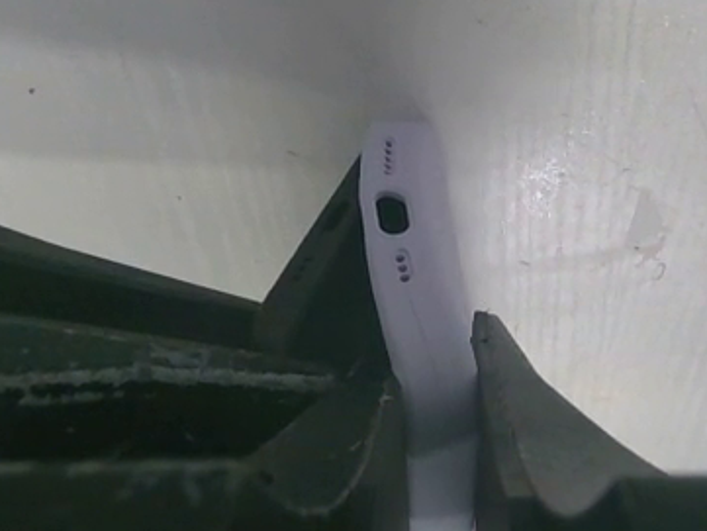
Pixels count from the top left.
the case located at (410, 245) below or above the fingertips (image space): above
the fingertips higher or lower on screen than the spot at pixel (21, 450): higher
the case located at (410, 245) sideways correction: 0.5 cm to the left
